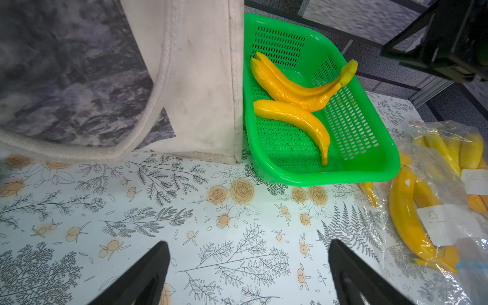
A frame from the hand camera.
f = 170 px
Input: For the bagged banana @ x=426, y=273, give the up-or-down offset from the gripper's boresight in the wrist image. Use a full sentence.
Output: In the tool frame, the bagged banana @ x=426, y=273's up/down displacement from the approach line is 0.233 m down.
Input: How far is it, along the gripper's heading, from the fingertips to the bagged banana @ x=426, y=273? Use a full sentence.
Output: Ignoring sideways offset, the bagged banana @ x=426, y=273 is ahead of the fingertips along the gripper's pointing direction by 0.117 m.
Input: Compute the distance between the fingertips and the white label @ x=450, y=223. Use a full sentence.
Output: From the fingertips, the distance to the white label @ x=450, y=223 comes to 0.373 m.
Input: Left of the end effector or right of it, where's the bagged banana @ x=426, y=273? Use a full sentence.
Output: To grasp the bagged banana @ x=426, y=273, the jaws have to slide right.
